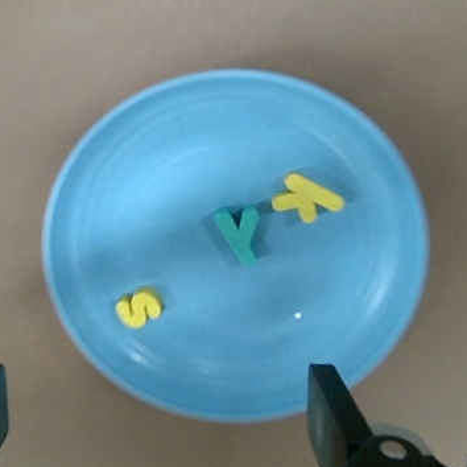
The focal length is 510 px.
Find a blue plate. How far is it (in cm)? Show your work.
Location: (206, 143)
Endpoints: (65, 329), (403, 160)
Size in pixels = sqrt((403 - 65)^2 + (329 - 160)^2) = 378 px
Physical size ≈ 19.7 cm
Depth = focal length * physical size / size in pixels = 510 * 19.7 / 378 = 26.6 cm
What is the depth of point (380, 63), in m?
0.262
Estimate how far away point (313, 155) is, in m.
0.264
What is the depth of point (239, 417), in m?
0.293
